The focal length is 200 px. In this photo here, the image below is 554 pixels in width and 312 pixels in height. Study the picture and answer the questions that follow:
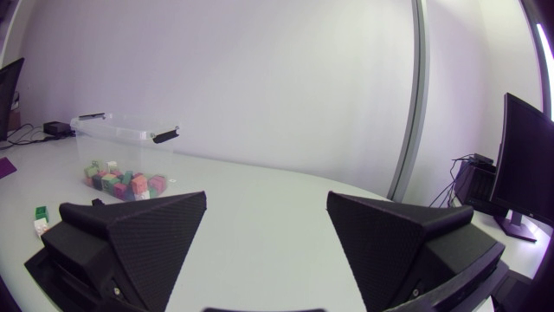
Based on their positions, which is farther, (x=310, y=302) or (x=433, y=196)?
(x=433, y=196)

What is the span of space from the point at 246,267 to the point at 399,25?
1.154 m

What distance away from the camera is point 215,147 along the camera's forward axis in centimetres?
80.2

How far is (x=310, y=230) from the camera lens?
16.10 inches

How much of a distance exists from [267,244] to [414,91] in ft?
2.272

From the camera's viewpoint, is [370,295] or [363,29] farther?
[363,29]

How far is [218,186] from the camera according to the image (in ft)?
1.822

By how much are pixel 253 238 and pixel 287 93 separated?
578mm

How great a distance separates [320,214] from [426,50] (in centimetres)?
67.5

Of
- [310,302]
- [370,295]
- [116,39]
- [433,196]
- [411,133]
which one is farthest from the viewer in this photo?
[433,196]

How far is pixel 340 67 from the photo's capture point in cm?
74.8

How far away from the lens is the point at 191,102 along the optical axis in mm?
757

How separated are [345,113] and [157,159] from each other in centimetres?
72.4

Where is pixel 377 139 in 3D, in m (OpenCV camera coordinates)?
(0.507, -0.032, 0.822)

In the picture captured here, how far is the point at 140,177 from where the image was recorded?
344 millimetres

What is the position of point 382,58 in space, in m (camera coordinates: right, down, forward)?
(0.525, -0.406, 0.741)

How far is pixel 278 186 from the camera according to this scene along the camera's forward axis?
0.629 m

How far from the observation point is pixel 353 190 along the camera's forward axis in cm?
68.3

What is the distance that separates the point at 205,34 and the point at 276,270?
83.8 cm

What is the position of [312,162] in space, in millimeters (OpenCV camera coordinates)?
(184, 71, 832)

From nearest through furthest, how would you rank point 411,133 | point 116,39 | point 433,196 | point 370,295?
point 370,295 → point 411,133 → point 116,39 → point 433,196

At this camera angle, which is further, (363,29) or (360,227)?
(363,29)

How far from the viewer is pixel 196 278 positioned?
0.748 ft
